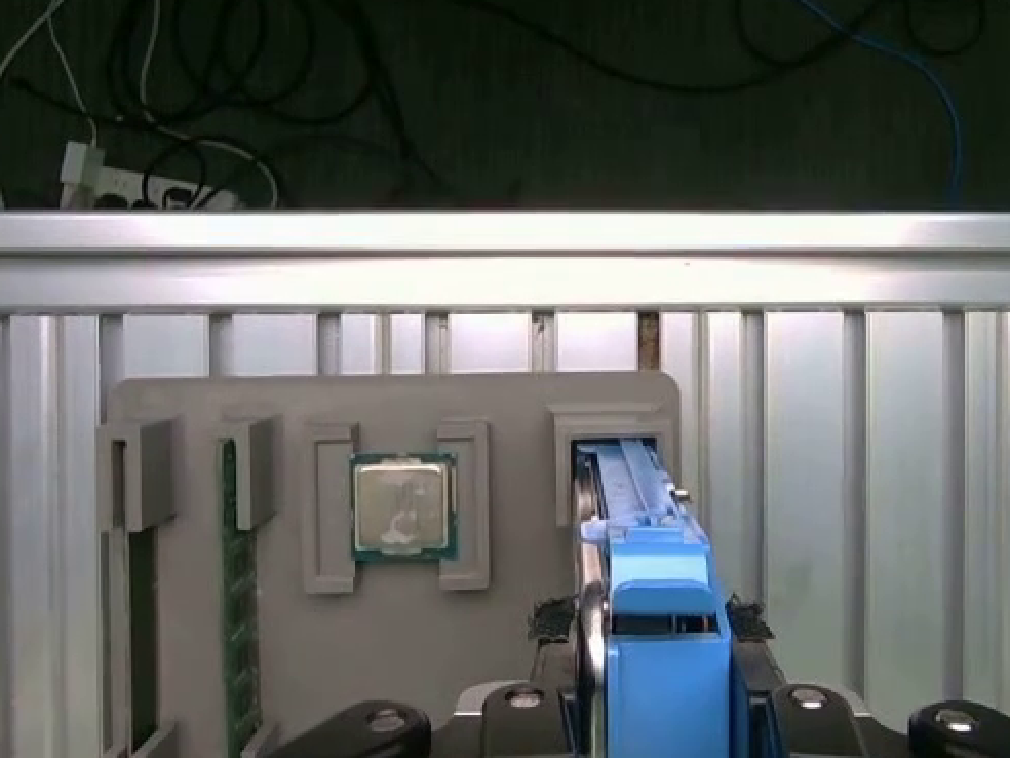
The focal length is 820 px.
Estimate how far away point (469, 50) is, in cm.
109.6
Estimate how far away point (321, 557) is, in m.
0.282
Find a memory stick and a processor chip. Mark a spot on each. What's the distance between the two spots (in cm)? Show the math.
Memory stick: pixel (235, 584), depth ~ 27.0 cm
Processor chip: pixel (401, 506), depth ~ 27.9 cm
Difference across the image ~ 5.9 cm
Depth difference = 27.9 - 27.0 = 0.9 cm
Total distance = sqrt(difference across the image**2 + depth difference**2) = sqrt(5.9**2 + 0.9**2) = 6.0 cm
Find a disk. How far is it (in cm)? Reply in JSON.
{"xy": [662, 654], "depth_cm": 13.1}
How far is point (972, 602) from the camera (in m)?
0.313
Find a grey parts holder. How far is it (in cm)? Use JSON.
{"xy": [501, 418], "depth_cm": 29.4}
